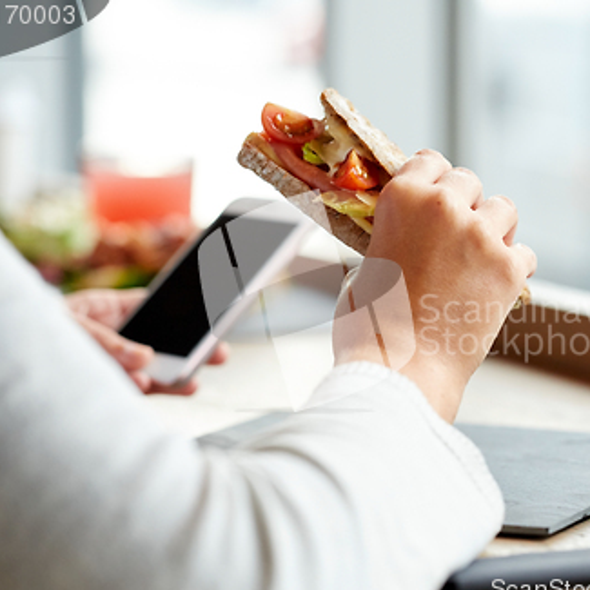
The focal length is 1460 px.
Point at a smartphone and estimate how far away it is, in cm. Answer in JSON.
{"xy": [213, 284], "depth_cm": 71.4}
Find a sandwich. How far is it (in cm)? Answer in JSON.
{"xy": [329, 166], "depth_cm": 63.6}
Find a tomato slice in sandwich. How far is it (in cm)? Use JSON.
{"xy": [302, 167], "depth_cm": 63.6}
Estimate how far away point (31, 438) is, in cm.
41.3
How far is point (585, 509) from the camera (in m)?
0.56
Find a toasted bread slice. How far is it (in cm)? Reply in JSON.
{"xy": [302, 191], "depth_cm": 64.1}
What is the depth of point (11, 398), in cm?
41.3
